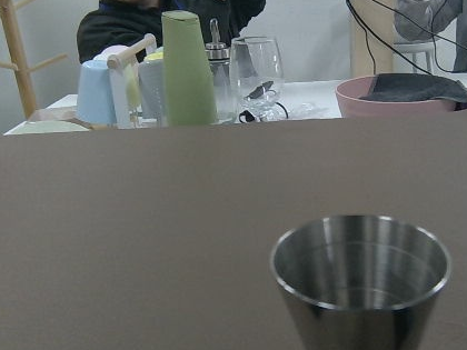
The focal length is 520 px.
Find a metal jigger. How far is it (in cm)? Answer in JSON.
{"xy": [360, 278], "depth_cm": 15.9}
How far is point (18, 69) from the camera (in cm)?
93.0
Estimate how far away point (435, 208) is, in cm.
41.4
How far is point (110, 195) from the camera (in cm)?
46.7
